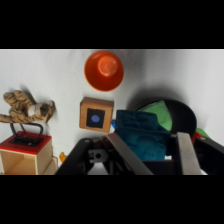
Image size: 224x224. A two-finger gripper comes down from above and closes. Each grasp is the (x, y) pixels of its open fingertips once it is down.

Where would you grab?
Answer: [[32, 100], [53, 121]]

